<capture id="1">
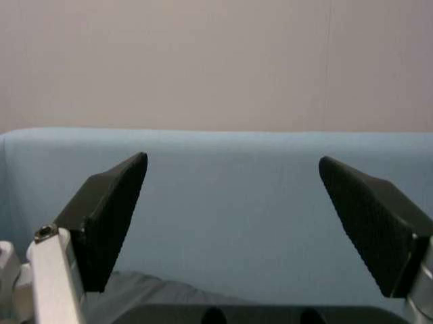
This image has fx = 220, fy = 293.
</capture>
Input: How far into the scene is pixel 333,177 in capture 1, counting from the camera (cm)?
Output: 11.3 centimetres
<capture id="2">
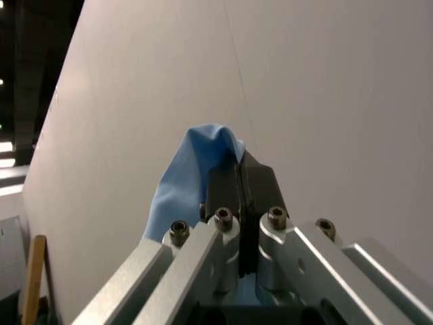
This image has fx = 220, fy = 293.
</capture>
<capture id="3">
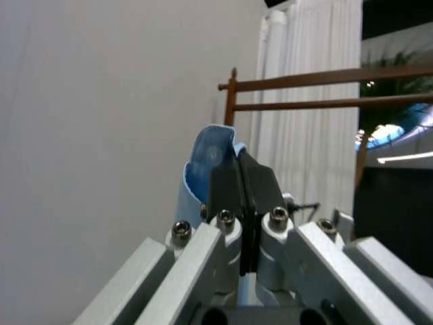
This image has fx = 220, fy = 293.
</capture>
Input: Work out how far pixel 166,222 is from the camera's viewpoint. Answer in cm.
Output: 95.9 centimetres
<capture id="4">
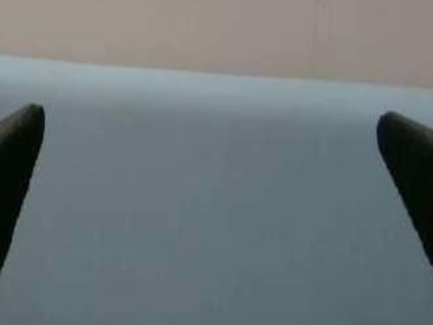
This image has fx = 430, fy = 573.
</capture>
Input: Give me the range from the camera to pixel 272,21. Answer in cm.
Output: 77.1 centimetres
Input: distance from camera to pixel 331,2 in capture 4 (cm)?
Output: 76.0 centimetres
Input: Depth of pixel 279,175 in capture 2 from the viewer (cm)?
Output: 56.5 centimetres
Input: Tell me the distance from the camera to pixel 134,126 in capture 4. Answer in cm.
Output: 66.6 centimetres
